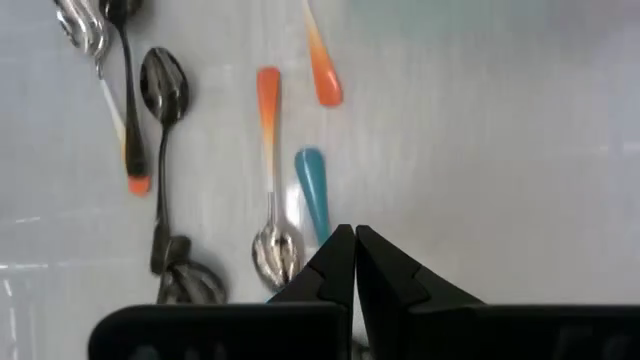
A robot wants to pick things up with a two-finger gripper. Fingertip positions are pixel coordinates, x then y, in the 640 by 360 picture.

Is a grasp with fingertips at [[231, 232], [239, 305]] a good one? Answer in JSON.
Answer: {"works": false, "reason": "slips"}

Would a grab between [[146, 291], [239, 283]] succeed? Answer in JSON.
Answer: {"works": true}

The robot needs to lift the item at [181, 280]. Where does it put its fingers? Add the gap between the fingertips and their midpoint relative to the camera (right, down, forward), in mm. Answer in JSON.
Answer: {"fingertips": [[164, 312], [210, 247]], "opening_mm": 62, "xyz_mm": [-100, 71, 236]}

